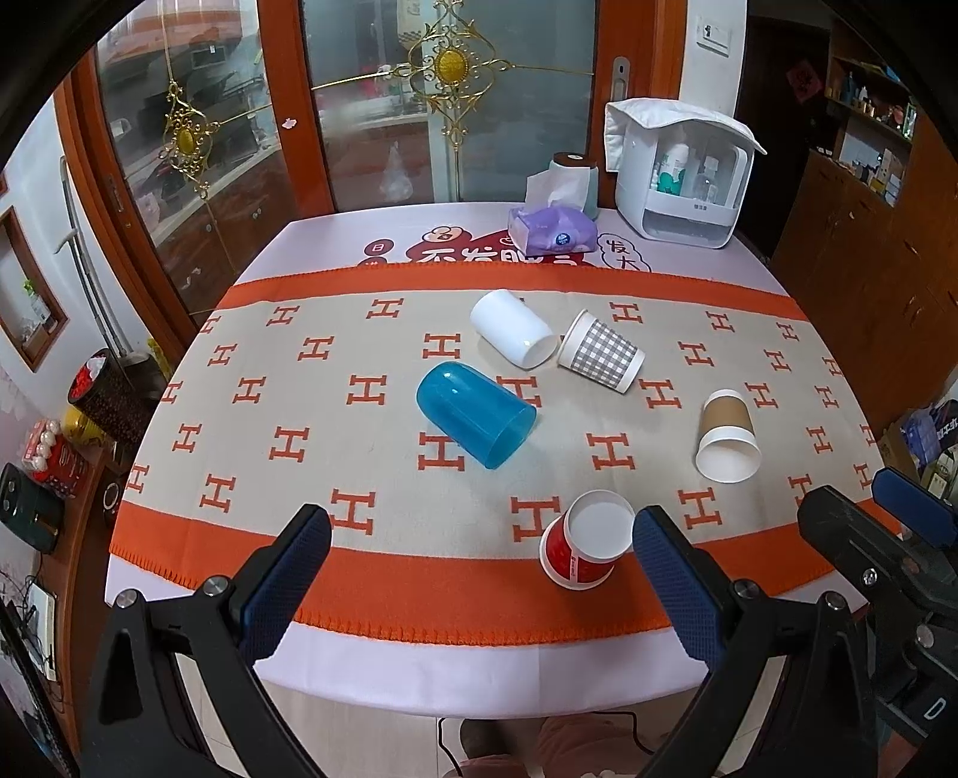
If the brown paper cup at (x=730, y=455) tows the red paper cup at (x=580, y=547) behind it, which way is the pair heading in the image, right or left?
right

Which way, left or right in the image, would the brown paper cup at (x=730, y=455) be shoved if the white cup at (x=520, y=336) were pushed straight into it?
right

